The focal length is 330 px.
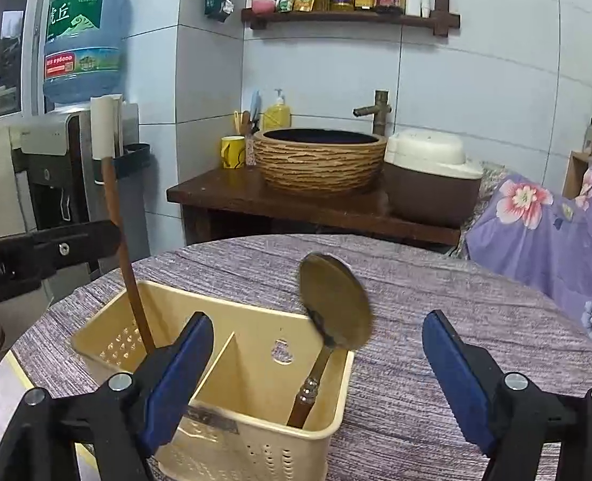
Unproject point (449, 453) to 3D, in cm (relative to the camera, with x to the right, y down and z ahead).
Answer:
(12.9, 18.9, 22.1)

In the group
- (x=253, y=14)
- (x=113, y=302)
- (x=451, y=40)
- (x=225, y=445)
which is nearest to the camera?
(x=225, y=445)

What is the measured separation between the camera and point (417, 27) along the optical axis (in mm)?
886

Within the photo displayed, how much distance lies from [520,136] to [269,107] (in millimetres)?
927

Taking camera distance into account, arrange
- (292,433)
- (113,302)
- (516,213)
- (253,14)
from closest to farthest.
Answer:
1. (292,433)
2. (113,302)
3. (516,213)
4. (253,14)

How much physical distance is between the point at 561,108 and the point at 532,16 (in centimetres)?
34.8

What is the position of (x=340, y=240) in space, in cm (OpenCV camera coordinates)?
(8.2, 0.0, 60.7)

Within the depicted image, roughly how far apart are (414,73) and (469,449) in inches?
42.73

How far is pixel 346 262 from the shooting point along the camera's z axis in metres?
0.532

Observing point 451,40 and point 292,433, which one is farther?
point 451,40

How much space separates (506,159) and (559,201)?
452mm

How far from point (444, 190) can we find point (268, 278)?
0.412m

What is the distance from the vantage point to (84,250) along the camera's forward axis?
0.129m

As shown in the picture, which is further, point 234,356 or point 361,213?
point 361,213

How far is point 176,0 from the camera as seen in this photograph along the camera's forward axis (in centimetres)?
71.4

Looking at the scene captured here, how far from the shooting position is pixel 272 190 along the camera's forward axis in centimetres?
88.6

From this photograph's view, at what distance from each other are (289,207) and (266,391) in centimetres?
61.1

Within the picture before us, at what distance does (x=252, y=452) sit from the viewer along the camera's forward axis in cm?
13.3

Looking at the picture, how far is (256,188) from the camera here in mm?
906

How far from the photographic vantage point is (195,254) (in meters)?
0.543

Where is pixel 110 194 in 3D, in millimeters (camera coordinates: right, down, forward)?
(-112, -26, 175)

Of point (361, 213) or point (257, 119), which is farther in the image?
point (257, 119)

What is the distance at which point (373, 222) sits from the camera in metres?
0.727
